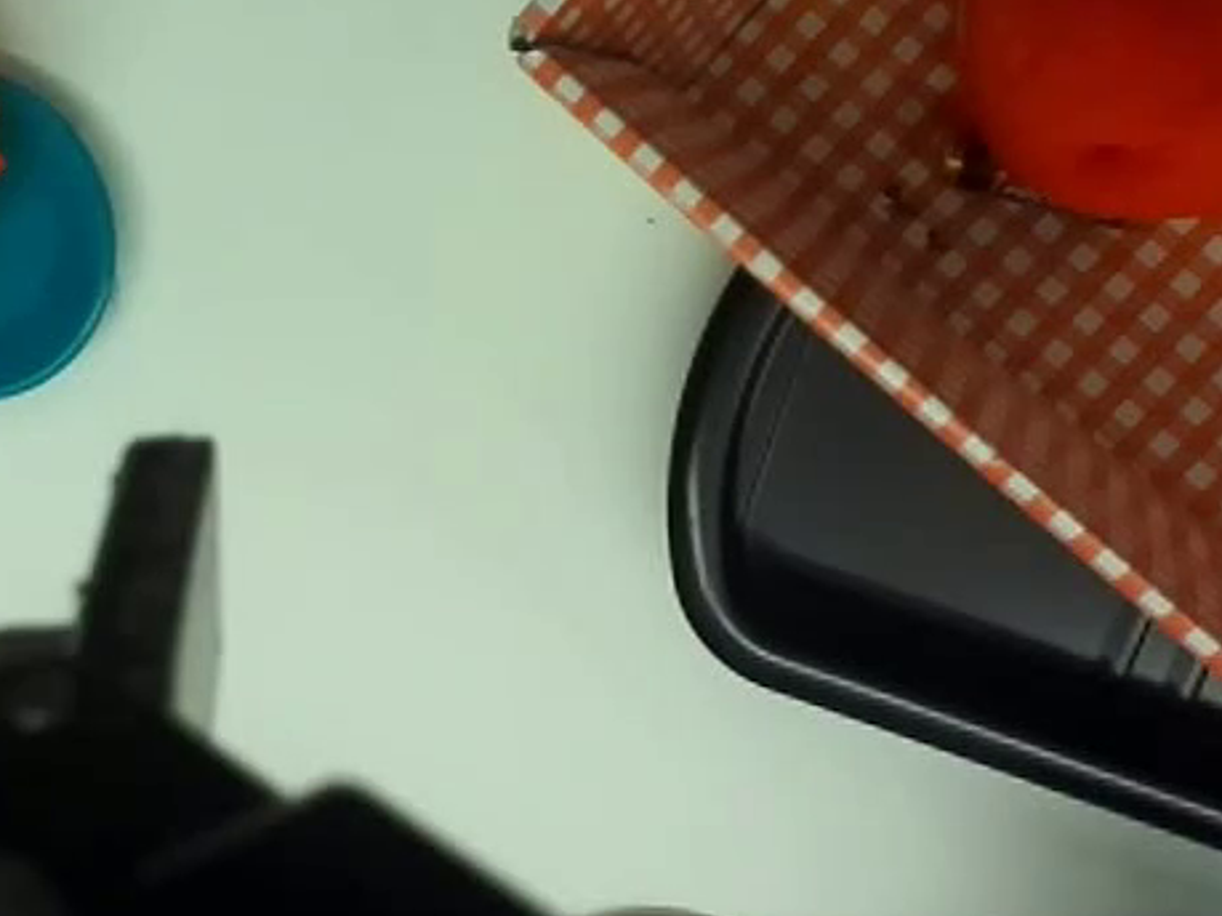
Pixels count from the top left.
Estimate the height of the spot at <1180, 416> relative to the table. 2 in
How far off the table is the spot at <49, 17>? 0 in
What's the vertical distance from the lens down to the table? 20 in
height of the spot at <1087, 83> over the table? 4 in
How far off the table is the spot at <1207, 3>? 4 in
